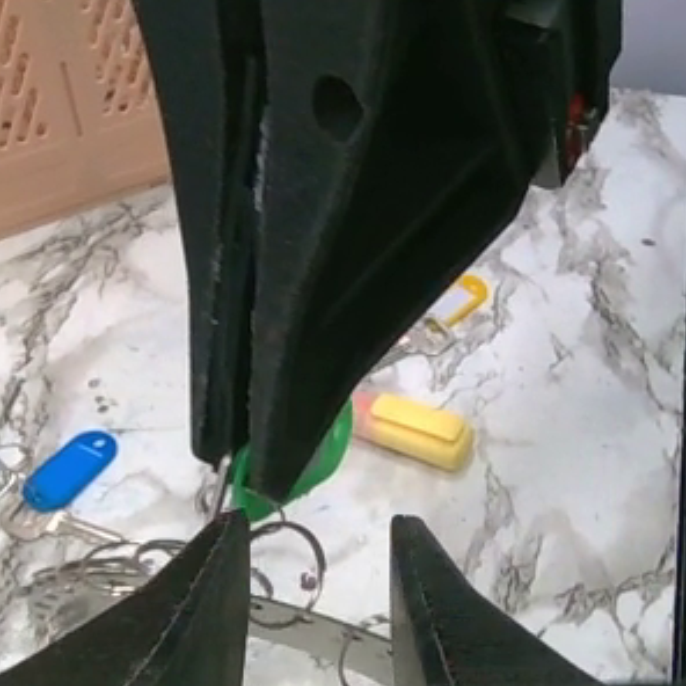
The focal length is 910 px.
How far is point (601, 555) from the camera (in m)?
0.367
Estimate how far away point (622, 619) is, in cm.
34.7
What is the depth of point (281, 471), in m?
0.172
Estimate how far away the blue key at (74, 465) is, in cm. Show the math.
Actual size ≈ 4.6 cm
Edges: (33, 508), (106, 434)
Size in the image = sqrt((106 - 33)^2 + (508 - 434)^2) = 104 px
Depth = focal length * actual size / size in the image = 910 * 4.6 / 104 = 40.2 cm
